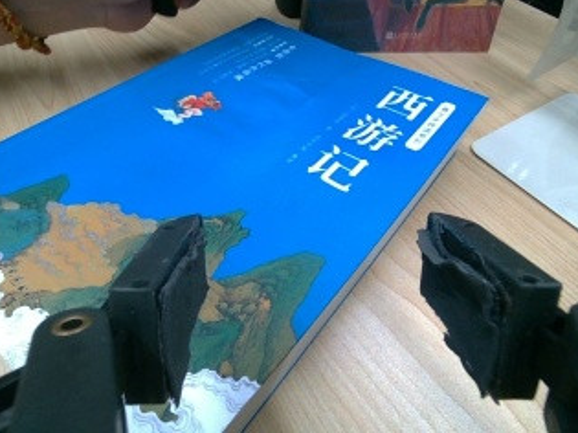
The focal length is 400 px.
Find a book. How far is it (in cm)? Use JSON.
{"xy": [369, 22], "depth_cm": 31.6}
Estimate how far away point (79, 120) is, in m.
0.203
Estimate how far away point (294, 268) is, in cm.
15.1
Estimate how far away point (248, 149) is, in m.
0.195
